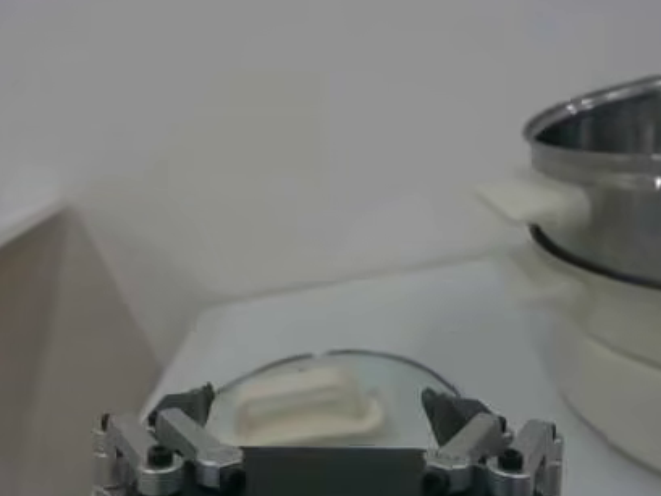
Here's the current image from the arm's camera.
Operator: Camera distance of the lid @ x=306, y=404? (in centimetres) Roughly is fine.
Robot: About 43 cm.
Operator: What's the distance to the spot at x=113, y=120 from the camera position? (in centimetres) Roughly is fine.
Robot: 72 cm.
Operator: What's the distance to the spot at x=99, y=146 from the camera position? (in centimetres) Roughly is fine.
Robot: About 74 cm.
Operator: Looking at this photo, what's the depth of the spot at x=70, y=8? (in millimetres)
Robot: Around 676 mm.
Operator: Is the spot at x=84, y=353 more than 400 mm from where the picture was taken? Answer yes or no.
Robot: Yes
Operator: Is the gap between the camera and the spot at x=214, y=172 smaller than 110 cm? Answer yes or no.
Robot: Yes
